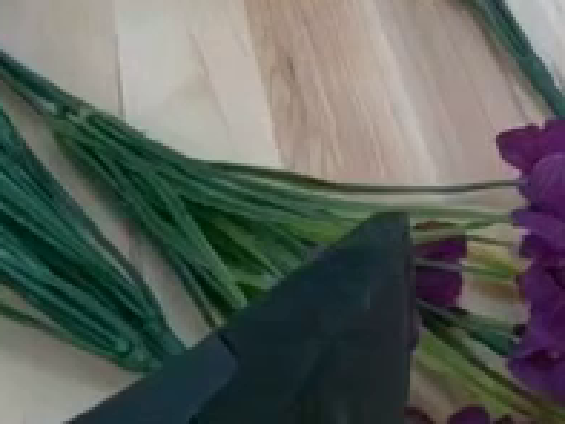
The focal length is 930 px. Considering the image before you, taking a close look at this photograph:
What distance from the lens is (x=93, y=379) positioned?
10.25 inches

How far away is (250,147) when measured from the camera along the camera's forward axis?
29.6 cm

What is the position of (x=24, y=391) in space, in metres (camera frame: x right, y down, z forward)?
(-0.062, 0.044, 0.262)

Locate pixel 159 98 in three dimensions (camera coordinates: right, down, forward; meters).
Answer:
(-0.038, -0.037, 0.312)

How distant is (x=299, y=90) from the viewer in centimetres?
30.6

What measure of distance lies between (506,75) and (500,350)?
0.106 m

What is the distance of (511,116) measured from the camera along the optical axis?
11.30 inches

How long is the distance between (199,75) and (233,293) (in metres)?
0.089

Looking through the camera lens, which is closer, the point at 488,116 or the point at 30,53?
the point at 488,116

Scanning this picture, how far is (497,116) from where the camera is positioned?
28.8cm

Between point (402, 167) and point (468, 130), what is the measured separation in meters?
0.025

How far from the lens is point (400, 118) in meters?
0.293

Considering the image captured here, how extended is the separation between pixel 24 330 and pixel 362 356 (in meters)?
0.206

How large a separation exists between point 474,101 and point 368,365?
22.3cm

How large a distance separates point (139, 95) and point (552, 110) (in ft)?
0.435

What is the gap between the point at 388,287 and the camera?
0.087 metres

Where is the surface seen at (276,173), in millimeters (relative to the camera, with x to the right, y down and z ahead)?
(-1, -12, 284)

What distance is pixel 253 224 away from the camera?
27.2 centimetres

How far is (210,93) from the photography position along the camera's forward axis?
1.018 feet
